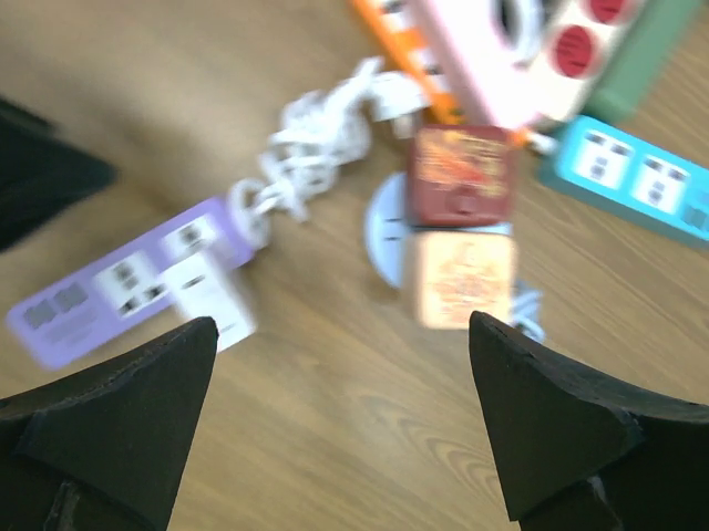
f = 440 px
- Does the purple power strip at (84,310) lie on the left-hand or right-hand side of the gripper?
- The answer is left.
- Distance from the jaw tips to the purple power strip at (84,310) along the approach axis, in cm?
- About 7.8 centimetres, forward only.
